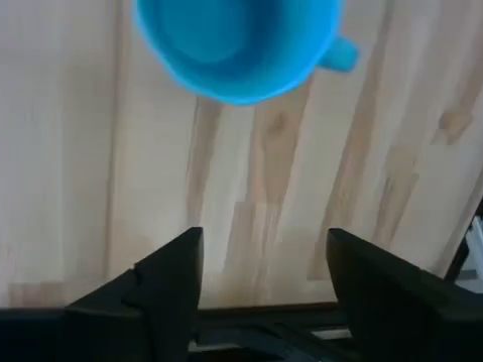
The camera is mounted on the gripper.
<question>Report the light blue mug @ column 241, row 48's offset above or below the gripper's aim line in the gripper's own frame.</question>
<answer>Up 6.6 cm.</answer>
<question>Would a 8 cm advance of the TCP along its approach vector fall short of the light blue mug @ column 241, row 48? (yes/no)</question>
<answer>Yes.</answer>
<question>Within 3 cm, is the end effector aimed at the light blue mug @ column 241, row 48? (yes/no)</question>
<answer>No.</answer>
